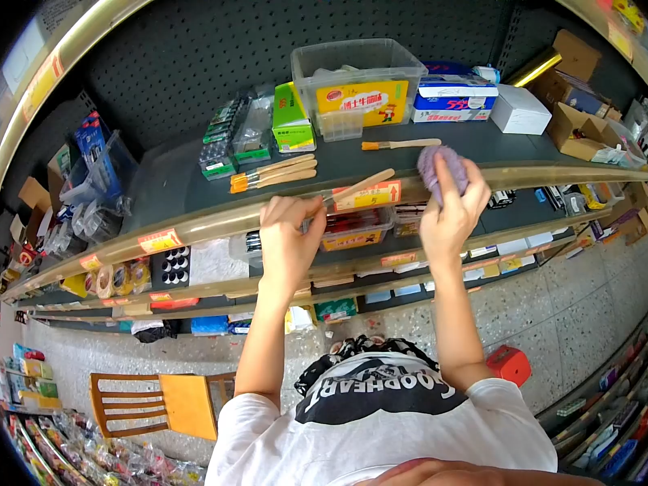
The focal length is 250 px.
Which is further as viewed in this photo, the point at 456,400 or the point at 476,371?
the point at 476,371

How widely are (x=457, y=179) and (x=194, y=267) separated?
0.71 meters

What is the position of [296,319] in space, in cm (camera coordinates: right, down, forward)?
(-13.1, 36.2, 113.6)

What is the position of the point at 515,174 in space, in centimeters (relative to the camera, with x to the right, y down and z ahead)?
(31.8, -11.6, 31.3)

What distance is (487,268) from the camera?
1.30 meters

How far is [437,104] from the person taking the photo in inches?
13.41

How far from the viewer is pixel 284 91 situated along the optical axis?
14.88 inches

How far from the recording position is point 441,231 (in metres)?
0.28

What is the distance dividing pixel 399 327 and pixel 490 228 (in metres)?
0.92

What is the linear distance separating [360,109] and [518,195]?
636mm

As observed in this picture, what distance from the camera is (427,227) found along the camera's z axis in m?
0.29

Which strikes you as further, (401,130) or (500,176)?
(401,130)

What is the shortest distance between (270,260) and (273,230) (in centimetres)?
4.0

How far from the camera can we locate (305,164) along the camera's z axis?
0.36m

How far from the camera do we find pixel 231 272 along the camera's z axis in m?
0.67

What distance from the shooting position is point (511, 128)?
0.34 metres

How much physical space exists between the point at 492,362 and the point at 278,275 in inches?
65.95

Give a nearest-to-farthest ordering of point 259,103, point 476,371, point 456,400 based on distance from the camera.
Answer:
point 456,400
point 476,371
point 259,103

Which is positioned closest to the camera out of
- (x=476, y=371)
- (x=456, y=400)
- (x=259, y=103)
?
(x=456, y=400)

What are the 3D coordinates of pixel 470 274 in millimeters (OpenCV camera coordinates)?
(848, 182, 1259)

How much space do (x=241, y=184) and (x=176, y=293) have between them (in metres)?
0.51

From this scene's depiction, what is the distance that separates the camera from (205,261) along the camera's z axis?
686mm
